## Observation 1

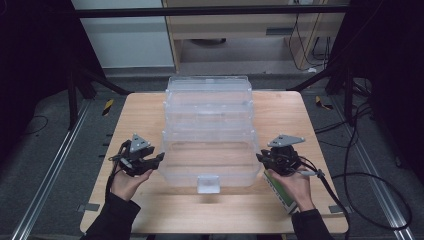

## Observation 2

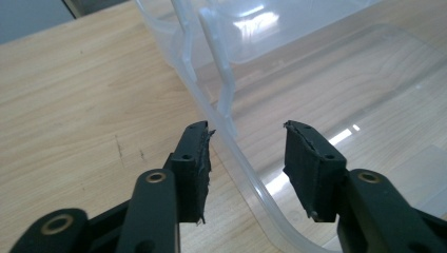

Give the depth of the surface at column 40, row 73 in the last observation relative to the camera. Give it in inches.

approx. 12.5 in

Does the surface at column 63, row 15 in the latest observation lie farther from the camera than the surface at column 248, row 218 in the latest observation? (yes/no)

yes

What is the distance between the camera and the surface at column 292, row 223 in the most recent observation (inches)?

approx. 7.7 in

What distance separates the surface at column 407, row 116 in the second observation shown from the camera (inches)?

approx. 9.5 in

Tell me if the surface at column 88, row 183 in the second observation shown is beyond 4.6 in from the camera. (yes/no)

yes

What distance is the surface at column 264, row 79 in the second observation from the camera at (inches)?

approx. 11.1 in

